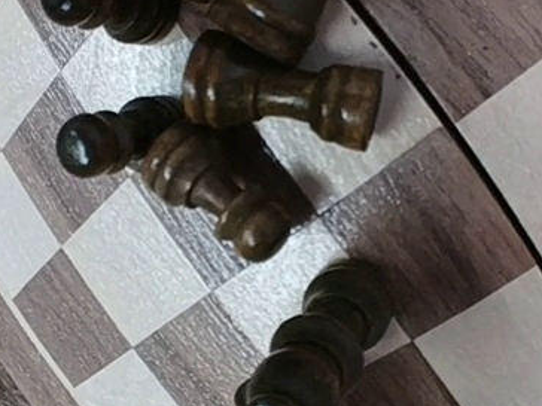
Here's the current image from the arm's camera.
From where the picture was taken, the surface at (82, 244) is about 4.6 in away.
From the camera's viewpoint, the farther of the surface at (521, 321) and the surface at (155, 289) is the surface at (155, 289).
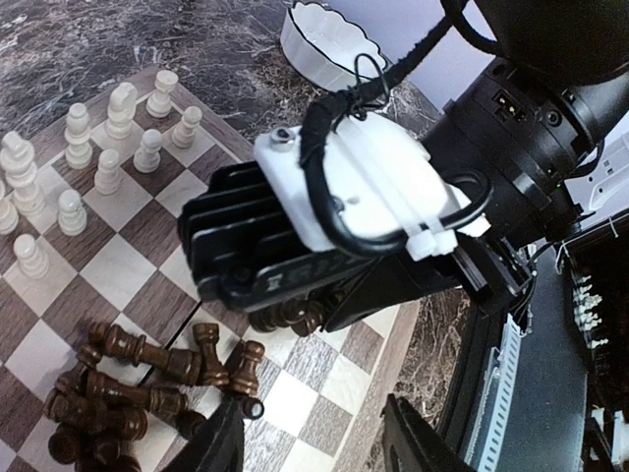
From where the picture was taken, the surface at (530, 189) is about 4.0 in away.
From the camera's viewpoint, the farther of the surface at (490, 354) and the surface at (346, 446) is the surface at (490, 354).
